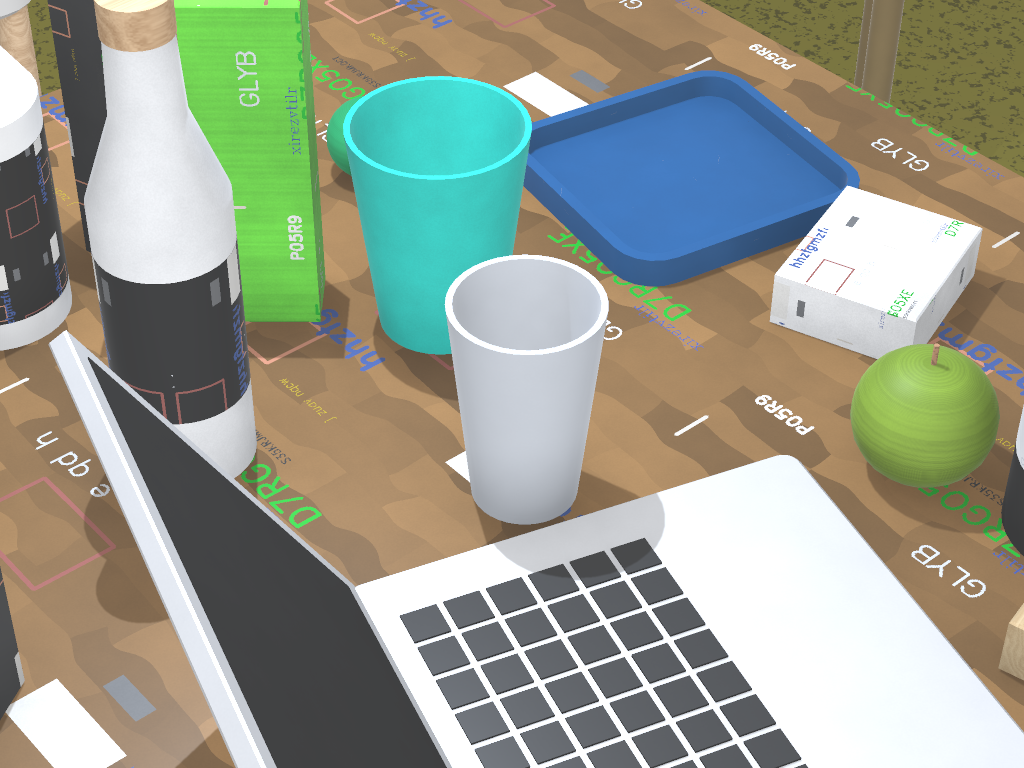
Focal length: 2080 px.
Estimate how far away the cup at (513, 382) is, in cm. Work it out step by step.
Actual size ≈ 11.6 cm
Edge pixels: (491, 516), (535, 255)
Size in the image = √((535 - 491)² + (516 - 255)²) = 265 px
Distance = focal length × actual size / size in the image = 2080 × 11.6 / 265 = 91.0 cm
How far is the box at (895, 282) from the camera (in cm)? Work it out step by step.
Actual size ≈ 8.3 cm
Edge pixels: (794, 250), (955, 301)
Size in the image = √((955 - 794)² + (301 - 250)²) = 169 px
Distance = focal length × actual size / size in the image = 2080 × 8.3 / 169 = 102.2 cm
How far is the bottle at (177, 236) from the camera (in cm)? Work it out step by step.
Actual size ≈ 5.8 cm
Edge pixels: (91, 246), (235, 231)
Size in the image = √((235 - 91)² + (246 - 231)²) = 145 px
Distance = focal length × actual size / size in the image = 2080 × 5.8 / 145 = 83.2 cm
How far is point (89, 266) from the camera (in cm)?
103.9
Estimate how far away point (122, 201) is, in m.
0.82
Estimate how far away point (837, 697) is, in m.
0.81
